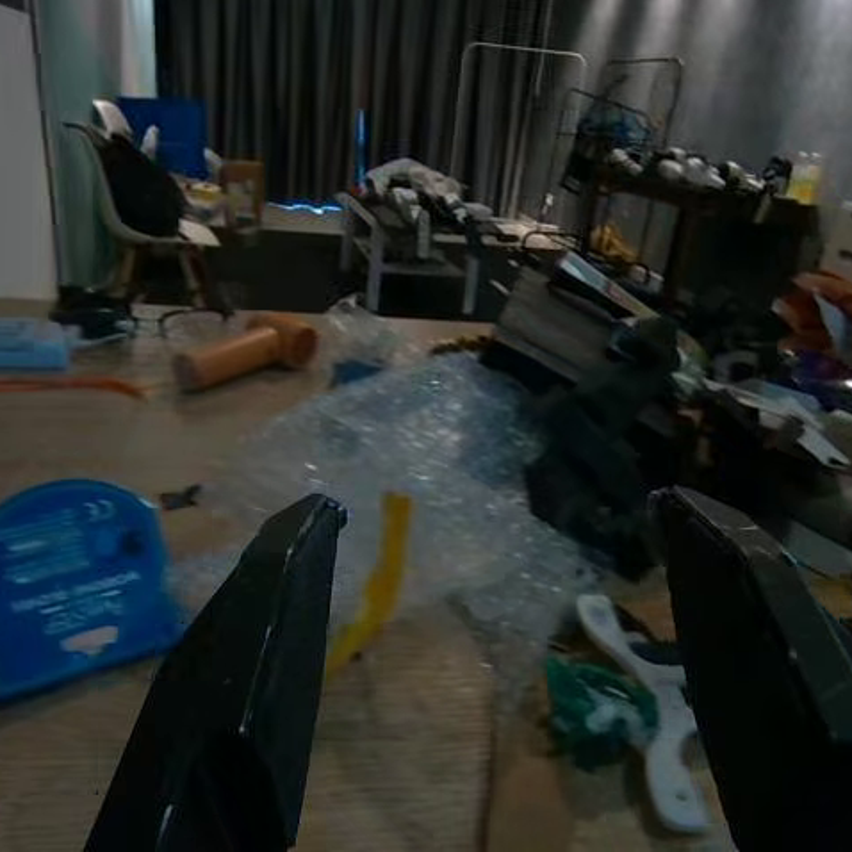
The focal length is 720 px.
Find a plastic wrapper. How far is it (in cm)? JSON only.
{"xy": [437, 432], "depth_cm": 36.7}
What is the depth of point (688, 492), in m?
0.106
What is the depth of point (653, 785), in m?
0.246
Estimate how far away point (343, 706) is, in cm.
27.3
